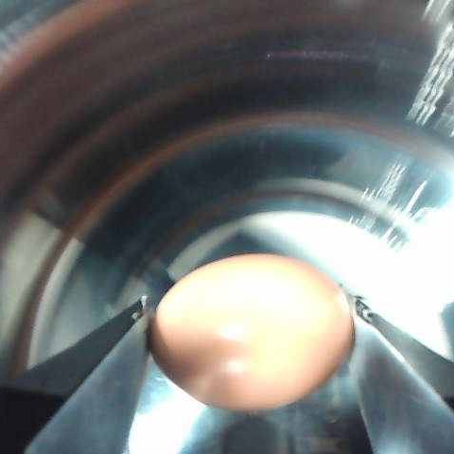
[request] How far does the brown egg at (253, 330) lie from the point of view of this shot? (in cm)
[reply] About 10.5 cm.
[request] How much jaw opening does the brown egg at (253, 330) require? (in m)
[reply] The brown egg at (253, 330): about 0.055 m.
